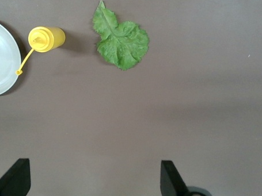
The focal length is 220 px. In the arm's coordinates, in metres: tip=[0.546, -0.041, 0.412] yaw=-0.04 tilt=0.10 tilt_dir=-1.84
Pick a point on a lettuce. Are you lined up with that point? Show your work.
Lettuce: pixel (120, 40)
Spot straight below the gripper: (109, 73)
Gap right in the picture ≈ 0.028 m
Gap up in the picture ≈ 0.083 m
Picture right, in the arm's axes = (cos(yaw), sin(yaw)) = (cos(-0.04), sin(-0.04)) = (0.999, -0.040)
Picture up, in the arm's axes = (-sin(yaw), cos(yaw)) = (0.040, 0.999)
Move = gap right * picture right + gap up * picture up = 0.028 * (0.999, -0.040) + 0.083 * (0.040, 0.999) = (0.031, 0.082) m
New position = tip + move = (0.546, -0.041) + (0.031, 0.082) = (0.577, 0.041) m
Distance to move = sqrt(0.031^2 + 0.082^2) = 0.088 m
Lined up (within 0.02 m)? 0.088 >= 0.02, so no
